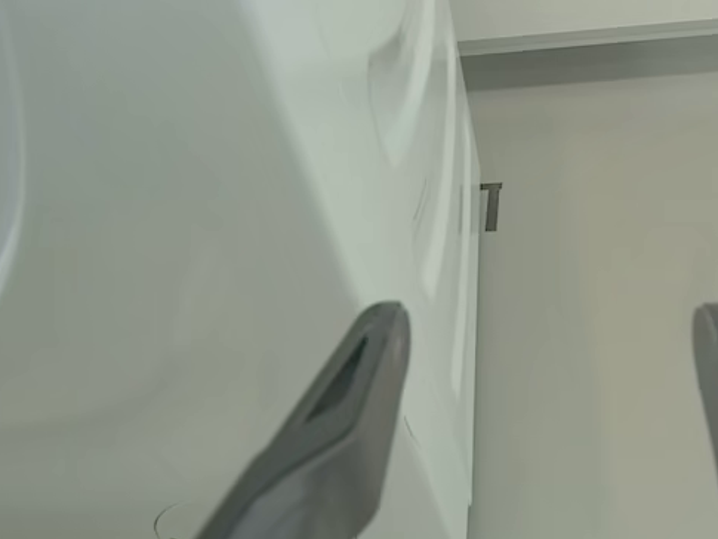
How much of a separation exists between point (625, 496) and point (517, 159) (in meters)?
0.399

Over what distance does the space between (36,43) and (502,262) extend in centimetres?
47.6

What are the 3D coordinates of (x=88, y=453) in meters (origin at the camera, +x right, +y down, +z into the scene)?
(-0.118, 0.082, 0.359)

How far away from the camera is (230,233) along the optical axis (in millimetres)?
258

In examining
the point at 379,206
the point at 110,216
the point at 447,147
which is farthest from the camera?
the point at 447,147

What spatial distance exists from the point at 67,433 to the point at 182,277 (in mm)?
119

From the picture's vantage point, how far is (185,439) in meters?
0.344

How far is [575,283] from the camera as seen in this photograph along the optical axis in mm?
599

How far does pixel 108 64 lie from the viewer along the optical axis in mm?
219

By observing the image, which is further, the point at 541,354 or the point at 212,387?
the point at 541,354

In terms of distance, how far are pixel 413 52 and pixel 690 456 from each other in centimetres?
31.6

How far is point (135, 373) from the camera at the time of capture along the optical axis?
314 mm

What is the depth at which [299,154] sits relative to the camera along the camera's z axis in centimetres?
23.3

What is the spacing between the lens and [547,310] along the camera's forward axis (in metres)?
0.586

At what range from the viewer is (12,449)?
0.362 metres

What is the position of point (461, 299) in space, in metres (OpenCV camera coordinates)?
(0.072, 0.021, 0.515)

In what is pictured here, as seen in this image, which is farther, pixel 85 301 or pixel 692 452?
pixel 692 452

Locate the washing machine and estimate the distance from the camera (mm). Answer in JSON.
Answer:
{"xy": [196, 98], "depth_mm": 222}
